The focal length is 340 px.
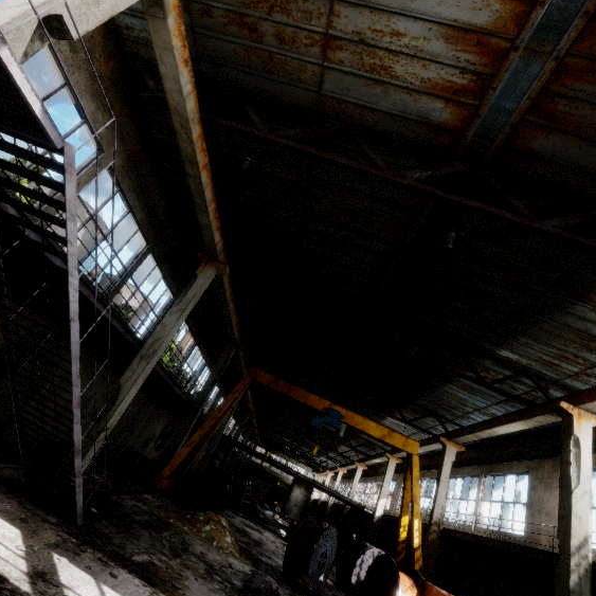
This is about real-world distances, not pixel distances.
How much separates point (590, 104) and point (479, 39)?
2224 millimetres

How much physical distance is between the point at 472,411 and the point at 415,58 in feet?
54.3

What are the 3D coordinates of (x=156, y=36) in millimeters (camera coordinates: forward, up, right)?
(6060, 4769, -2609)

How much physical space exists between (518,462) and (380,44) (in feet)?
60.4

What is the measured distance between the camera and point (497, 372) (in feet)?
45.6

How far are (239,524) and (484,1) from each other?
21747 millimetres

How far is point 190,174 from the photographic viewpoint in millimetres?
8764

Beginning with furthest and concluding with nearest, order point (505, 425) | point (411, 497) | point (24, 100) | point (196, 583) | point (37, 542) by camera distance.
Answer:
point (411, 497) > point (505, 425) > point (196, 583) > point (37, 542) > point (24, 100)

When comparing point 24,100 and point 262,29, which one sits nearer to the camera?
point 24,100

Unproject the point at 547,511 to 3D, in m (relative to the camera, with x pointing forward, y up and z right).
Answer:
(13.82, -8.41, 9.76)

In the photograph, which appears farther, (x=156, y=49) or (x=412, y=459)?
(x=412, y=459)

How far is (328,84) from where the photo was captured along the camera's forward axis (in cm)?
742

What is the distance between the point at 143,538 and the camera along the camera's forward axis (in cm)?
787

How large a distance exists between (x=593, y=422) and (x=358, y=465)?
27.0m

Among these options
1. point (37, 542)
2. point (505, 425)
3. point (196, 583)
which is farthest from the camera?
point (505, 425)

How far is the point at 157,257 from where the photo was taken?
13.5 metres

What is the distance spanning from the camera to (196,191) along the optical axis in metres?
9.23

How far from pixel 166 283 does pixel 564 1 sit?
47.7ft

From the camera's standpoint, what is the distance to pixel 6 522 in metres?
5.21

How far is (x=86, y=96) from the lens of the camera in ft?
26.3

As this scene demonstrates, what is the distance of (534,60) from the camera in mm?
5926

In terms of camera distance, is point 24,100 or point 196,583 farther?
point 196,583

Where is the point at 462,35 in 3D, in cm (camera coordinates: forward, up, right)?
(598, 452, 280)
